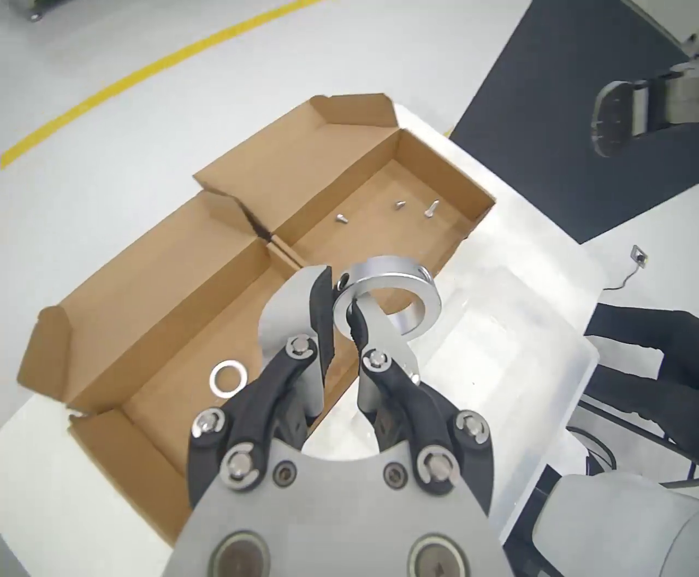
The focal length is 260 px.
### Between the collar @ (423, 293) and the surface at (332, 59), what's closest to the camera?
collar @ (423, 293)

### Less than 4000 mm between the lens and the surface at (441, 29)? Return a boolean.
True

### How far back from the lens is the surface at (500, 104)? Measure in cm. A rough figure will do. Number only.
93

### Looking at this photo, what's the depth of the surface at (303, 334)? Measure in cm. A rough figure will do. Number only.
9

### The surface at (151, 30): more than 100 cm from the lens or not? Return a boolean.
True

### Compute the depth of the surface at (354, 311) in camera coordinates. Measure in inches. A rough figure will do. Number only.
5

